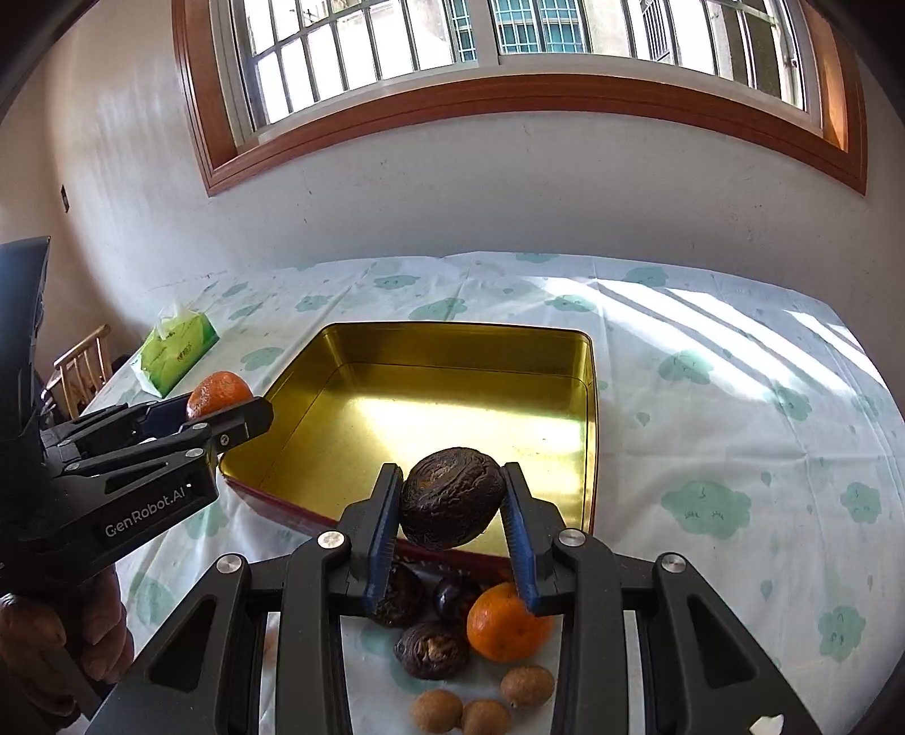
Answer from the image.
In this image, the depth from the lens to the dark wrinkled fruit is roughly 0.099 m.
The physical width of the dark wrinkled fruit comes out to 0.031 m.
